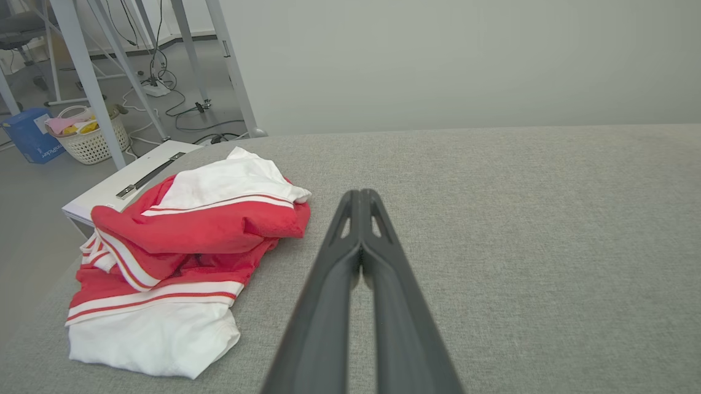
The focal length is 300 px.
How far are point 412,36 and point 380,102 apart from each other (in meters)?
0.147

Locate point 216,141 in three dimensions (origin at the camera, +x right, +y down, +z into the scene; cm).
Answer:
(-51.4, -21.5, 113.4)

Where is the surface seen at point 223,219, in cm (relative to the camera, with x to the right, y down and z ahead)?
(-9.7, 1.7, 23.1)

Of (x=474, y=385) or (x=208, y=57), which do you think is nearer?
(x=474, y=385)

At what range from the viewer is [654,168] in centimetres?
32.3

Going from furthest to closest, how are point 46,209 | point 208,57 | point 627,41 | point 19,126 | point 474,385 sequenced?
1. point 208,57
2. point 19,126
3. point 46,209
4. point 627,41
5. point 474,385

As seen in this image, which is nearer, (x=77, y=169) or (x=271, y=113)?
(x=271, y=113)

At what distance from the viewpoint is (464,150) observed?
1.262 feet

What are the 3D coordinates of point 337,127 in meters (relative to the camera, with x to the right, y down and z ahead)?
(-0.030, -0.165, 0.703)

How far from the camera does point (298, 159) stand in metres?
0.400

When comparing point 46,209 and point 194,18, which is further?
point 194,18

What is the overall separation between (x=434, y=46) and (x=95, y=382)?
0.644 metres

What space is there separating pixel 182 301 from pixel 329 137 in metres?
0.299

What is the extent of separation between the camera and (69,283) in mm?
294

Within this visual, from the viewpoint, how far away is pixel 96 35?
7.056 feet

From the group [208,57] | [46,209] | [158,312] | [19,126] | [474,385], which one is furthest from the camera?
[208,57]

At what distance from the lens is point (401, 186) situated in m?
0.333

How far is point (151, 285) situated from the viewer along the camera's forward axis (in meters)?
0.244

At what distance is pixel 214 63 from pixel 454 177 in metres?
2.246

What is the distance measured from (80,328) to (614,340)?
1.312ft

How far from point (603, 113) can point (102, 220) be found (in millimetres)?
830

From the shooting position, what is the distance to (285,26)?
1.852 ft

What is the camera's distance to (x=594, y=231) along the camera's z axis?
10.35 inches
